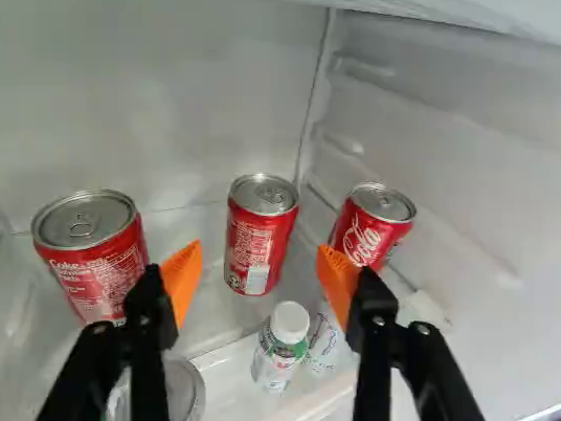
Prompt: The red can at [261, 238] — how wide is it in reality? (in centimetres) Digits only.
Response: 5.1

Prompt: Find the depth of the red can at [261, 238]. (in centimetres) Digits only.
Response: 18.9

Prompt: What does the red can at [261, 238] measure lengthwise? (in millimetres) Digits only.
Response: 110

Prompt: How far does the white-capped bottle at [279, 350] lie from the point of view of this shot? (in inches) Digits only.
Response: 10.2

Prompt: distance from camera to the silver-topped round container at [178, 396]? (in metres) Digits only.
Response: 0.182

